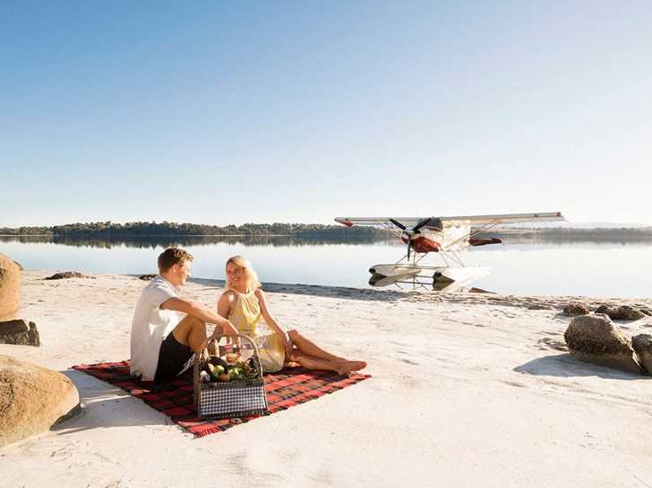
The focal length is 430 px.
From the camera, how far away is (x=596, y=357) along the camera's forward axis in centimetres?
480

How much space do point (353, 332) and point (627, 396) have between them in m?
3.54

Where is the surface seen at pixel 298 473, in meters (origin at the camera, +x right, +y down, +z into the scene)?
(-0.15, 1.26, 2.35)

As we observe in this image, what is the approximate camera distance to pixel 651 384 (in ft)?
13.5

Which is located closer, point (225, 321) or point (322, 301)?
point (225, 321)

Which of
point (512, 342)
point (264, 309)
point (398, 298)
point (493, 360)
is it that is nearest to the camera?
point (264, 309)

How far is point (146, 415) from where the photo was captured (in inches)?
122

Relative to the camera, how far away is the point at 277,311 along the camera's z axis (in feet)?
26.8

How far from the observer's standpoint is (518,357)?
5087mm

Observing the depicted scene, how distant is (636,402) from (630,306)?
20.4 feet

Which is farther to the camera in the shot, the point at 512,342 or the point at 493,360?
the point at 512,342

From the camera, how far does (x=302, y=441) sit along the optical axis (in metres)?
2.76

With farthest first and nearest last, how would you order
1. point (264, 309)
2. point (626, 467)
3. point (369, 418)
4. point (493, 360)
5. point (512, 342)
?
point (512, 342), point (493, 360), point (264, 309), point (369, 418), point (626, 467)

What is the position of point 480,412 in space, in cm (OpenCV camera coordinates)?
(119, 131, 330)

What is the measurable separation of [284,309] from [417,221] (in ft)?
45.4

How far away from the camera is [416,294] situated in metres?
11.7

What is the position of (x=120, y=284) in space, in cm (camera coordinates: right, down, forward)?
(-585, 118, 1227)

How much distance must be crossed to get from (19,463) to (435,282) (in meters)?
14.7

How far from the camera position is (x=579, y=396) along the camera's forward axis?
3.72 m

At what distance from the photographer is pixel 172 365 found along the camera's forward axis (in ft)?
12.0

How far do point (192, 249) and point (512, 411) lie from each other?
153ft

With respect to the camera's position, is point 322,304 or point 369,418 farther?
point 322,304

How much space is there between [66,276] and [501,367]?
13564 mm
